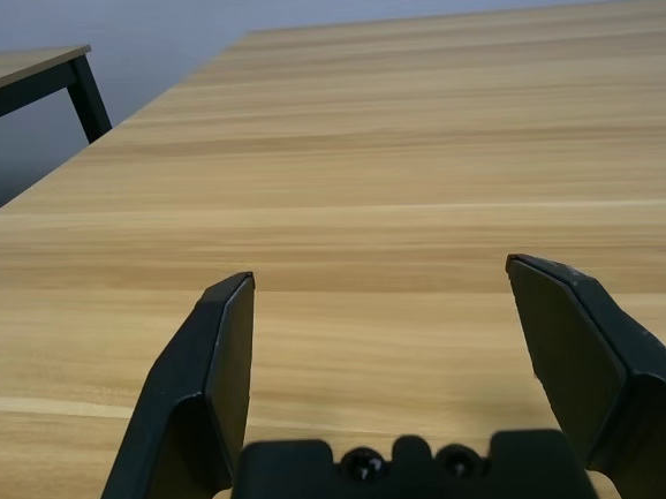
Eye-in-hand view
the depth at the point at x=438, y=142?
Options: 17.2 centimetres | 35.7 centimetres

35.7 centimetres

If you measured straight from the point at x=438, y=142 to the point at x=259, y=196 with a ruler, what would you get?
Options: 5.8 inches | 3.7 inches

5.8 inches

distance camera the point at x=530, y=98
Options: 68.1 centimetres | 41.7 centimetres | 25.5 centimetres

41.7 centimetres

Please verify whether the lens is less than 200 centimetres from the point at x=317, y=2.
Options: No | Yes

Yes

